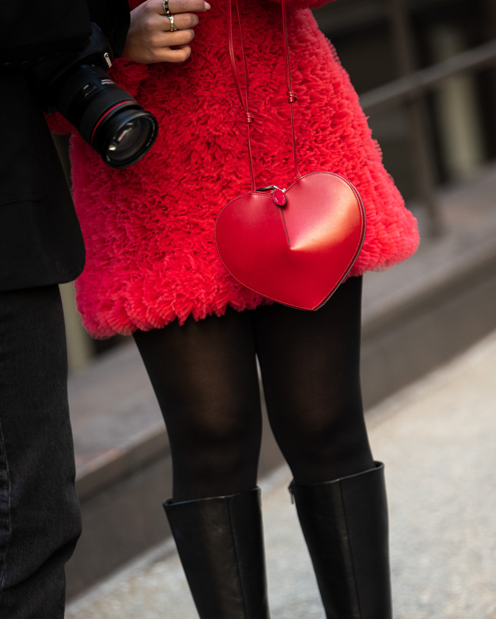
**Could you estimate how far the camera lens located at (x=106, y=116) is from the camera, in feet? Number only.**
5.2

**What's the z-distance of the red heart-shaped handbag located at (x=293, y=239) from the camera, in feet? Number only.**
5.5

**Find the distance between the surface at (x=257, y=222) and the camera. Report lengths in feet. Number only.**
5.5

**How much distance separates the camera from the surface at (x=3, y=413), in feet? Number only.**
5.2

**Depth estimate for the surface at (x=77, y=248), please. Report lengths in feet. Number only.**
5.4

